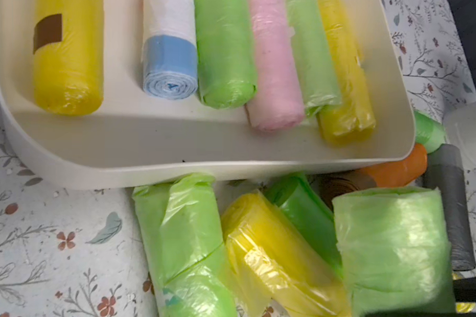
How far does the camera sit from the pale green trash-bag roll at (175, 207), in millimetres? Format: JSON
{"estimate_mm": 236}
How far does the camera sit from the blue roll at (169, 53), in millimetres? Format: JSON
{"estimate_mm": 259}
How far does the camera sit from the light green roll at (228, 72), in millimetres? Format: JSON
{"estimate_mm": 280}
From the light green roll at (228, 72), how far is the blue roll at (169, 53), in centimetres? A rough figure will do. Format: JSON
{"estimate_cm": 5}
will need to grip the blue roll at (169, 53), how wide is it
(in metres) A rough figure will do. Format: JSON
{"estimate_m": 0.04}
